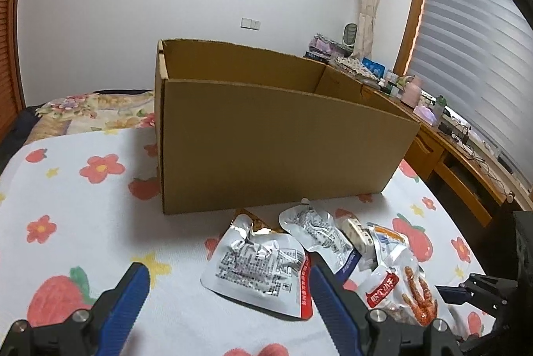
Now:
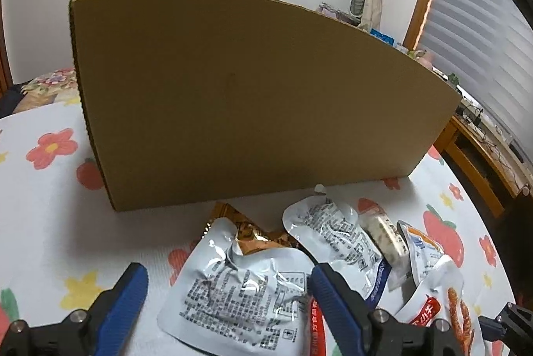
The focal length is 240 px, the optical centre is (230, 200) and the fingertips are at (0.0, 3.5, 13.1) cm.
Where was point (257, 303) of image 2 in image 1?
[266, 264]
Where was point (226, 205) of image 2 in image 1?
[243, 210]
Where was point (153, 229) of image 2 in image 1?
[193, 226]
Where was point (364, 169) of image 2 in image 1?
[342, 187]
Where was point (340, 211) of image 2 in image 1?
[319, 215]
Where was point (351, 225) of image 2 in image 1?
[326, 223]
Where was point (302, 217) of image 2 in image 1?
[292, 218]
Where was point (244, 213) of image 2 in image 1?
[255, 214]
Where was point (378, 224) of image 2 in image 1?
[348, 223]
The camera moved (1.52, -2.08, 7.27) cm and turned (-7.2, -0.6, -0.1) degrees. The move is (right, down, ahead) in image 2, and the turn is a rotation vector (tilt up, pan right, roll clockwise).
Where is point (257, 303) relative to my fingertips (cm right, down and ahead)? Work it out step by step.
Same point in image 1: (266, 264)
Lens distortion: small
Without the rotation = (266, 264) rotated by (7.2, 0.6, 0.1) degrees = (268, 233)
Disparity in y = 233 − 303 = -70 px
Pixels from centre = 233 − 200 = 33 px
Depth = (focal length × move down − pixels from centre × move ahead) / disparity = (240 × (-2.08) − 33 × 7.27) / (-70) = (-499.2 − 239.91) / (-70) = -739.11 / (-70) = 10.6 cm
Right of the camera ≈ 1.3 cm
Down from the camera ≈ 4.9 cm
Offset = (right, down, depth) − fingertips = (1.3, 4.9, 10.6) − (0.0, 3.5, 13.1) = (1.3, 1.4, -2.5) cm
Would the fingertips close on that exact spot? maybe
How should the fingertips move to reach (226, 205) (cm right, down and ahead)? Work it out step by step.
Same point in image 1: (243, 210)
Lens distortion: small
Without the rotation = (243, 210) rotated by (7.2, 0.6, 0.1) degrees = (246, 180)
Disparity in y = 180 − 205 = -25 px
Pixels from centre = 180 − 200 = -20 px
Depth = (focal length × move down − pixels from centre × move ahead) / disparity = (240 × (-2.08) − (-20) × 7.27) / (-25) = (-499.2 − (-145.4)) / (-25) = -353.8 / (-25) = 14.2 cm
Right of the camera = (x − centre x) × depth / focal length = (226 − 230) × 14.2 / 240 = -0.2 cm
Down from the camera = (y − centre y) × depth / focal length = (205 − 200) × 14.2 / 240 = 0.3 cm
Offset = (right, down, depth) − fingertips = (-0.2, 0.3, 14.2) − (0.0, 3.5, 13.1) = (-0.2, -3.2, 1.1) cm
Would the fingertips close on that exact spot? no
